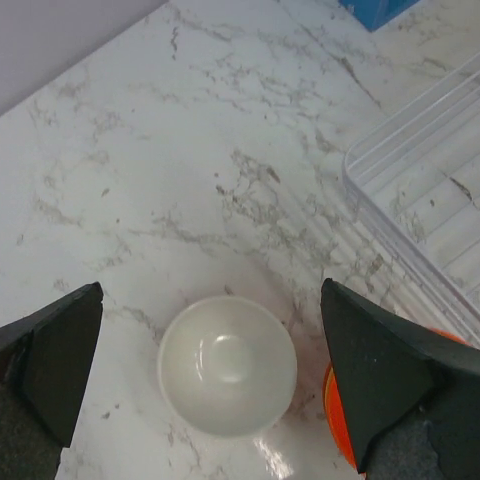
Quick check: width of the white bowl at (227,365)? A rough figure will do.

0.12 meters

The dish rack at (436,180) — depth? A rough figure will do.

0.39 meters

